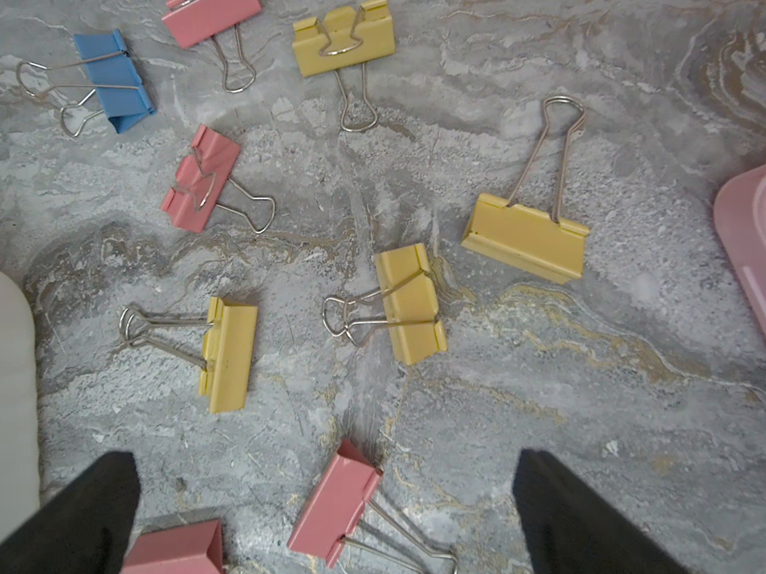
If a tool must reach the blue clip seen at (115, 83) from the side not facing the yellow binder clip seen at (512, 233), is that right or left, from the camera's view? left
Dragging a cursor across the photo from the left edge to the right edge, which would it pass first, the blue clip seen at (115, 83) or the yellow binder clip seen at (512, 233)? the blue clip
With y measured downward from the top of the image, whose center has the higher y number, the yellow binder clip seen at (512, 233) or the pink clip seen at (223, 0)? the yellow binder clip
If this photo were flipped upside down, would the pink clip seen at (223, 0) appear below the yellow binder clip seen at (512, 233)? yes
